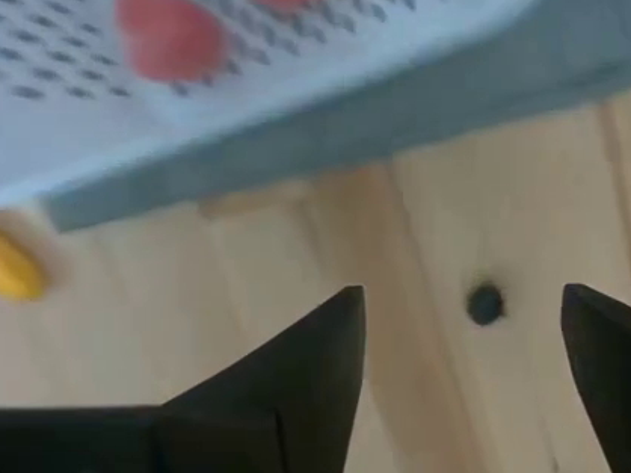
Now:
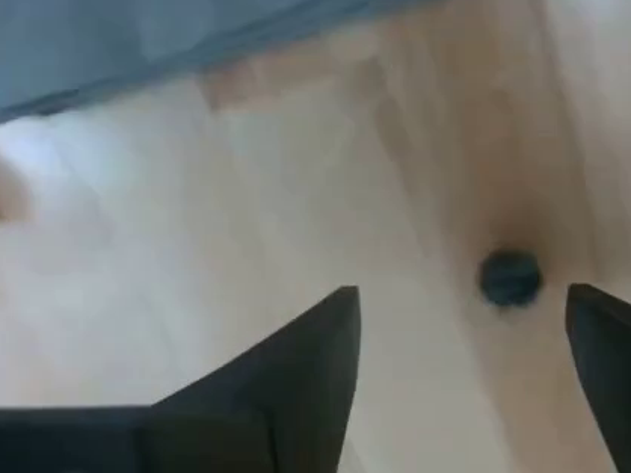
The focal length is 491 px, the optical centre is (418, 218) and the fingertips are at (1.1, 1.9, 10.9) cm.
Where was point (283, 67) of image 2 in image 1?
[251, 199]
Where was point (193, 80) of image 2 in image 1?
[193, 205]
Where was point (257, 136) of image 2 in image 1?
[233, 238]
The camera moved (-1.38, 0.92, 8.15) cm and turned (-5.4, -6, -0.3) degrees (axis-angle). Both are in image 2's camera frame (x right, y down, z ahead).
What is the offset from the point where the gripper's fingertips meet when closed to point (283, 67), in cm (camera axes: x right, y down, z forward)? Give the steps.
Same point in image 1: (251, 199)
Lens distortion: small
With the camera's turn undone = (251, 199) rotated by (5.4, 6, 0.3) degrees = (306, 153)
Parallax in y = 153 - 67 = 86 px
Pixels from centre = 153 - 218 = -65 px
Depth = (focal length · move down - pixels from centre · move ahead) / parallax = (491 · 0.92 - (-65) · 8.15) / 86 = (451.72 - (-529.75)) / 86 = 981.47 / 86 = 11.4 cm
Right of the camera = (x - centre x) · depth / focal length = (283 - 418) · 11.4 / 491 = -3.1 cm
Down from the camera = (y - centre y) · depth / focal length = (67 - 218) · 11.4 / 491 = -3.5 cm
Offset = (right, down, depth) - fingertips = (-3.1, -3.5, 11.4) - (1.1, 1.9, 10.9) = (-4.2, -5.4, 0.5) cm
If I closed now, would that point be between the fingertips? no
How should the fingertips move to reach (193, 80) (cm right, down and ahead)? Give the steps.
Same point in image 1: (193, 205)
Lens distortion: small
With the camera's turn undone = (193, 205) rotated by (5.4, 6, 0.3) degrees = (251, 159)
Parallax in y = 159 - 80 = 79 px
Pixels from centre = 159 - 218 = -59 px
Depth = (focal length · move down - pixels from centre · move ahead) / parallax = (491 · 0.92 - (-59) · 8.15) / 79 = (451.72 - (-480.85)) / 79 = 932.57 / 79 = 11.8 cm
Right of the camera = (x - centre x) · depth / focal length = (193 - 418) · 11.8 / 491 = -5.4 cm
Down from the camera = (y - centre y) · depth / focal length = (80 - 218) · 11.8 / 491 = -3.3 cm
Offset = (right, down, depth) - fingertips = (-5.4, -3.3, 11.8) - (1.1, 1.9, 10.9) = (-6.5, -5.2, 0.9) cm
If I closed now, would that point be between the fingertips? no
